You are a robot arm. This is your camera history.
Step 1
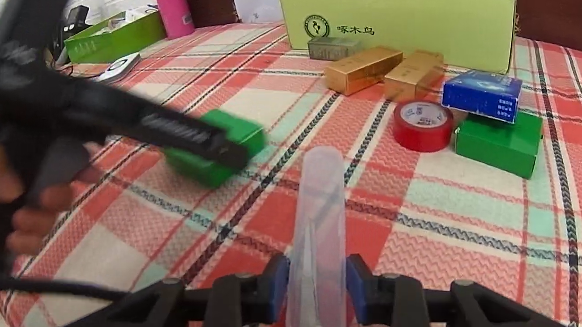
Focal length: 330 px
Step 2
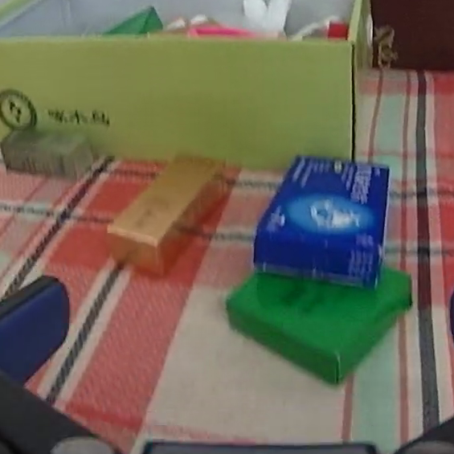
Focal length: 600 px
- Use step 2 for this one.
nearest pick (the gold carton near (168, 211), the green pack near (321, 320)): the green pack
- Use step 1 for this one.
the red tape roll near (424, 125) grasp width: 4.5 cm
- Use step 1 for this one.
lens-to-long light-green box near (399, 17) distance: 31.9 cm
